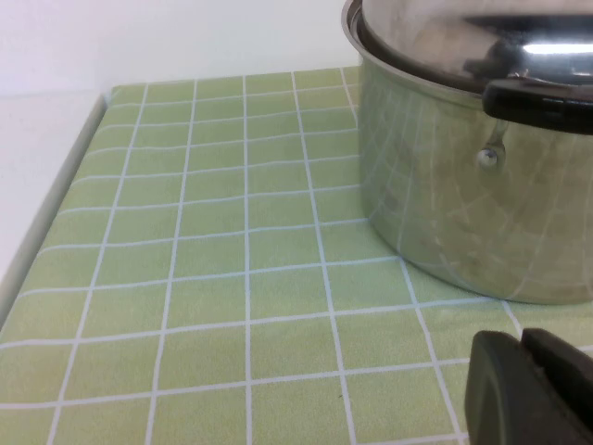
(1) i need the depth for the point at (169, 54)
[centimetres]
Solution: 65.2 cm, roughly.
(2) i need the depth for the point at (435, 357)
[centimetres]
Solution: 33.3 cm, roughly.
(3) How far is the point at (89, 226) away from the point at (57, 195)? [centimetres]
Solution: About 7.3 cm, straight-line.
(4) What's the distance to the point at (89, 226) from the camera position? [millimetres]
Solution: Depth: 471 mm.
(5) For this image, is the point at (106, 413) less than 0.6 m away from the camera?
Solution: yes
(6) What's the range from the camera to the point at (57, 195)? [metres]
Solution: I'd say 0.520 m.
